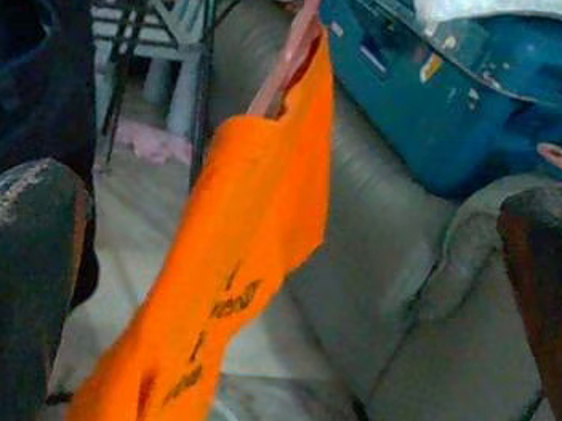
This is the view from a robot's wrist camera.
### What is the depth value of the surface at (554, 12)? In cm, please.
89.9

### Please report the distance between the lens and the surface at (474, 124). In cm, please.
94.4

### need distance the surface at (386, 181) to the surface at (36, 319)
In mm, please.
991

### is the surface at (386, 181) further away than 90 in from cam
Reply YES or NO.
NO

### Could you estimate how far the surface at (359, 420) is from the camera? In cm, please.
115.9

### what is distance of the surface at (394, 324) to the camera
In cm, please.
101.9

